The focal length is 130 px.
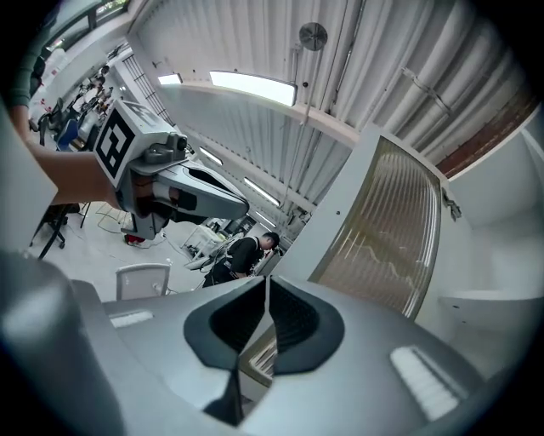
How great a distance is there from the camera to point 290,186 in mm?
2932

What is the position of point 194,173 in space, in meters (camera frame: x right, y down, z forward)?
(-0.104, -0.055, 0.152)

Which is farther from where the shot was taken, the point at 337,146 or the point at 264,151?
the point at 264,151

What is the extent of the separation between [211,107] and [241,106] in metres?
1.018

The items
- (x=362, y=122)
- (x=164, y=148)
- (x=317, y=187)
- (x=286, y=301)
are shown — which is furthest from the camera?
(x=317, y=187)

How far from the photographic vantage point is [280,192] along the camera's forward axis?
305.4 centimetres

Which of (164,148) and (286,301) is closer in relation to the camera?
(286,301)

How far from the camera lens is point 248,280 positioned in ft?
0.311

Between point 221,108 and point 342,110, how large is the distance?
222.9 cm

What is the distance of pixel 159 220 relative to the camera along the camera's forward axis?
131 millimetres

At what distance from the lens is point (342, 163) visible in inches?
59.44

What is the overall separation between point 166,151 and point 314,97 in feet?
5.101

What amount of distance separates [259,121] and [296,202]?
1.893 metres

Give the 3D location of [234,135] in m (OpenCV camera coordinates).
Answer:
(-0.855, -1.773, 2.576)

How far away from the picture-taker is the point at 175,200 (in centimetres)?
11.9

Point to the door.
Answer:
[391,229]

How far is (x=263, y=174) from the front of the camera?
3.114m

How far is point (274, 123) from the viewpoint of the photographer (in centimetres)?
165.9
